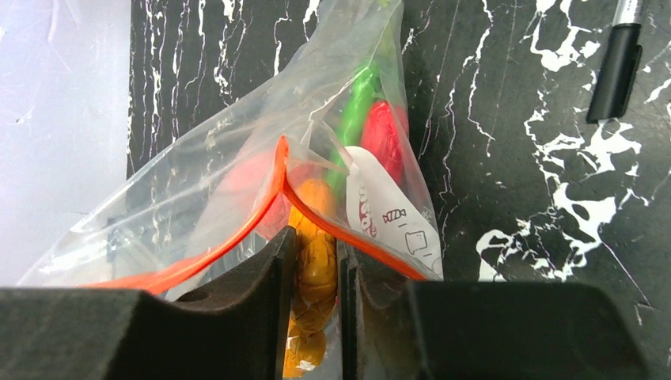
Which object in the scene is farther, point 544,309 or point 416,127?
point 416,127

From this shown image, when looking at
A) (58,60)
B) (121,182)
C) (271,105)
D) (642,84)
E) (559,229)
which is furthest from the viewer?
(121,182)

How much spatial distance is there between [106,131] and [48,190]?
4.77 inches

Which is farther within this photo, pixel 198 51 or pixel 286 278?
pixel 198 51

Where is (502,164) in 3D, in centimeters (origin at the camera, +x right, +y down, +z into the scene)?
(9.7, -1.7, 19.9)

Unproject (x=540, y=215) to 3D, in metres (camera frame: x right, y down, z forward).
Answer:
(0.113, 0.012, 0.189)

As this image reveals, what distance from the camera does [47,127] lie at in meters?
0.50

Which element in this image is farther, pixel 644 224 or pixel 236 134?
pixel 236 134

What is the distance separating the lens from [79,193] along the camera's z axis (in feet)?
1.81

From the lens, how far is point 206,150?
0.40m

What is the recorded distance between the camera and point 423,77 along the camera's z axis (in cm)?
22.6

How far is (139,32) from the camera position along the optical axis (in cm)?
49.3

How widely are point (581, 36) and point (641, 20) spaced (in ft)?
0.07

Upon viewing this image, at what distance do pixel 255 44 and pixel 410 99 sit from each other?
0.18 m

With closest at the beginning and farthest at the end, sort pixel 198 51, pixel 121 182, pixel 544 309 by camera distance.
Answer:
pixel 544 309 < pixel 198 51 < pixel 121 182

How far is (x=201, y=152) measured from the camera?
40.5cm

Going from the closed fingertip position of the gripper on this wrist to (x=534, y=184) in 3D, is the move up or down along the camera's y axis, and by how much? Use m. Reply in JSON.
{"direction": "up", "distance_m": 0.022}

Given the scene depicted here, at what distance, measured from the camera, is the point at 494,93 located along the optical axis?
199 millimetres

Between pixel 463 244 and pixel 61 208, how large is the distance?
24.06 inches

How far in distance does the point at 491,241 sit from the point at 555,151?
0.201ft

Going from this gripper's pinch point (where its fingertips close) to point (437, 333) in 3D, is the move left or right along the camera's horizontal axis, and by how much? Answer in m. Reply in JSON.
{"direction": "right", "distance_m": 0.020}

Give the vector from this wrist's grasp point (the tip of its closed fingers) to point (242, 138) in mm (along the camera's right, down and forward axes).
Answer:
(-87, -73, 201)

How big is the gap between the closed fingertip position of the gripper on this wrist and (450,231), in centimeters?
11.1

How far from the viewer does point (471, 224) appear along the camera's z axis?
0.700 feet

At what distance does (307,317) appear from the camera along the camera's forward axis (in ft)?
0.42

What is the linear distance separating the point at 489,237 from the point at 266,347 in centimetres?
15.9

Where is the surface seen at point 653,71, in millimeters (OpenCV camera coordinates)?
(145, -56, 155)
